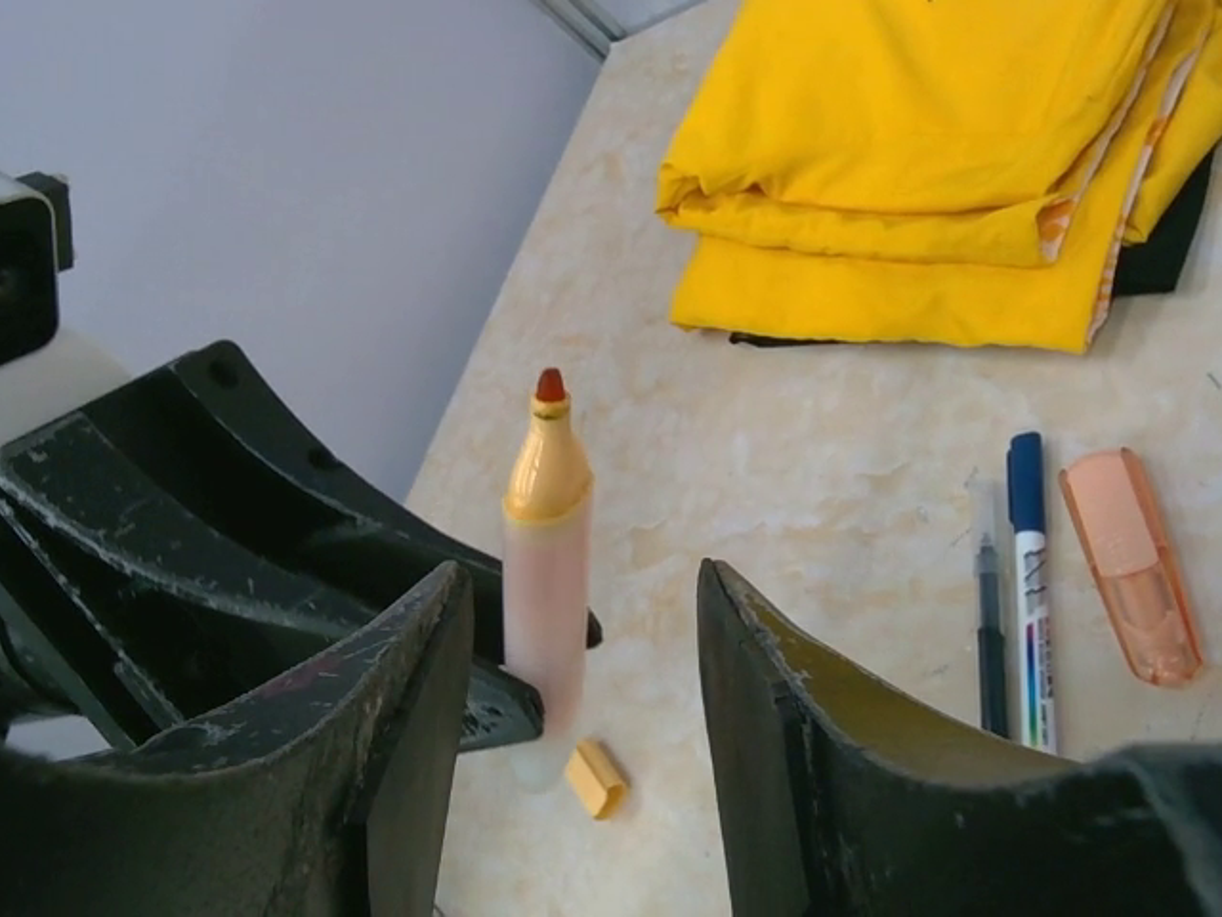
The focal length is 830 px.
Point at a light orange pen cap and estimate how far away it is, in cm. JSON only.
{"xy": [1110, 497], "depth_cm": 29.0}
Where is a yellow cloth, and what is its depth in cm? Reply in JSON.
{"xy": [907, 161], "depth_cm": 39.4}
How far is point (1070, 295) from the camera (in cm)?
31.9
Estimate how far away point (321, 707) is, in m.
0.082
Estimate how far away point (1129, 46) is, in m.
0.315
